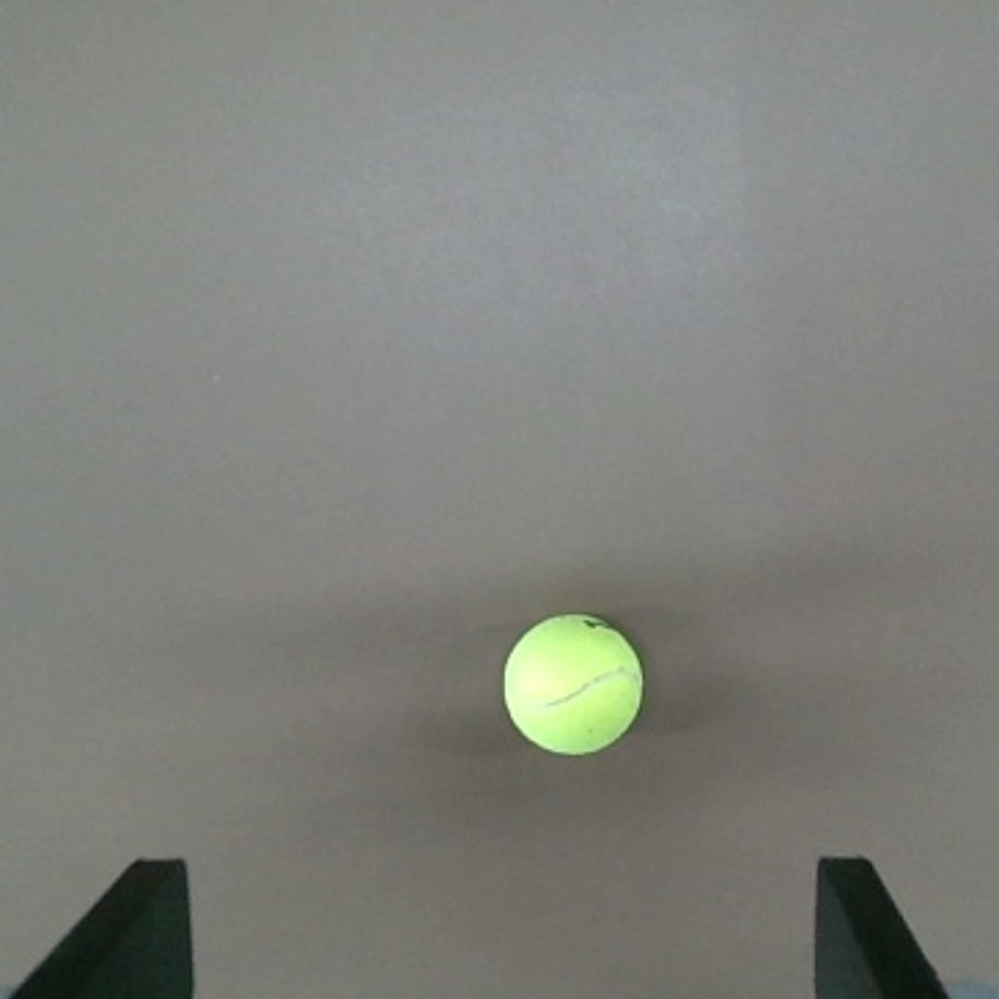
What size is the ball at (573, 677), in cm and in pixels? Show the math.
Actual span: about 7.0 cm
Edge pixels: (573, 616), (573, 756)
Span in the image = 756 - 616 = 140 px
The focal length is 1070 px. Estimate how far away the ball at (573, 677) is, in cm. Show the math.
Depth = focal length * actual span / span in the image = 1070 * 7.0 / 140 = 53.5 cm
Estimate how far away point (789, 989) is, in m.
0.587
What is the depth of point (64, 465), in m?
0.552
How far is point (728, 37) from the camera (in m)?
0.522
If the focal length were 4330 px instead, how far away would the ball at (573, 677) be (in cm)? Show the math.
Depth = focal length * actual span / span in the image = 4330 * 7.0 / 140 = 216.5 cm
